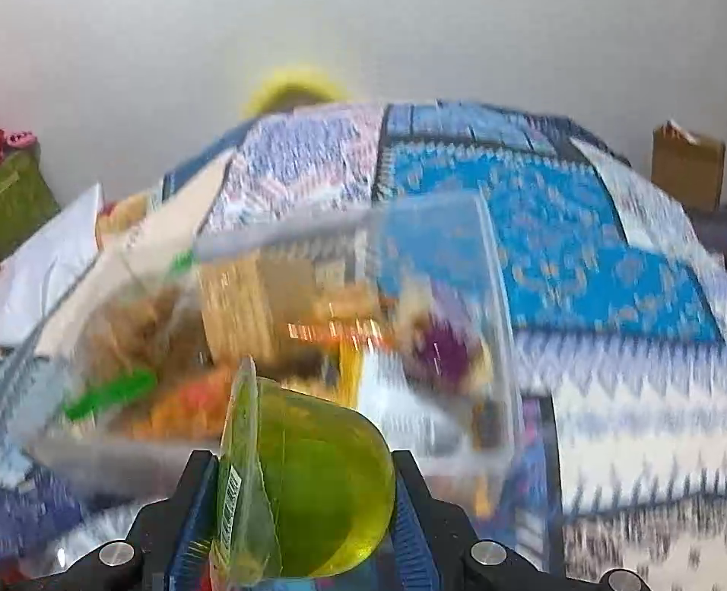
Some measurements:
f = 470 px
Question: In this picture, how far from the camera is point (623, 544)?
A) 13 inches
B) 27 inches
C) 7 inches
D) 3 inches
Answer: C

Question: Distance of point (126, 13) from the lens?
A) 43 inches
B) 88 inches
Answer: A

Question: How far away does point (624, 445) sit from the point where this was shot?
A) 36 inches
B) 8 inches
C) 4 inches
D) 17 inches
Answer: B

Question: Check whether the distance from the camera to point (185, 49) is below 30 inches.
A) Yes
B) No
Answer: B

Question: how far away is point (519, 464) from the camera in this shot
A) 8 inches
B) 14 inches
Answer: A

